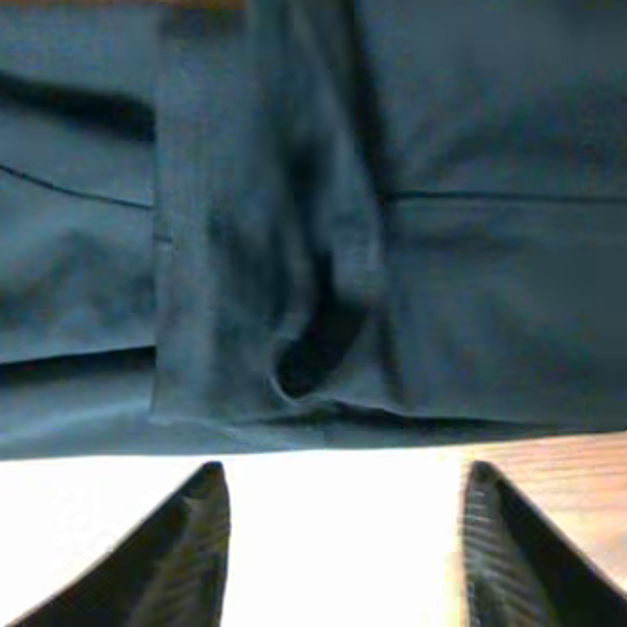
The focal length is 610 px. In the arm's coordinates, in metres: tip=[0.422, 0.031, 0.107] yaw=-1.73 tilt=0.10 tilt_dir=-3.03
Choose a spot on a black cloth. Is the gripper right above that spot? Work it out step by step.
Black cloth: at (449, 202)
Going straight down, the gripper lands at: (341, 238)
Offset right in the picture ≈ 0.031 m
Offset up in the picture ≈ 0.010 m
Picture right, in the arm's axes = (cos(yaw), sin(yaw)) = (cos(-1.73), sin(-1.73)) = (-0.159, -0.987)
Picture up, in the arm's axes = (-sin(yaw), cos(yaw)) = (0.987, -0.159)
Move = offset right × picture right + offset up × picture up = 0.031 × (-0.159, -0.987) + 0.010 × (0.987, -0.159) = (0.005, -0.032) m
Target = tip + move = (0.422, 0.031) + (0.005, -0.032) = (0.427, -0.001) m
Distance to move = √(0.005² + (-0.032)²) = 0.032 m
Lined up (within 0.02 m)? 0.032 ≥ 0.02, so no
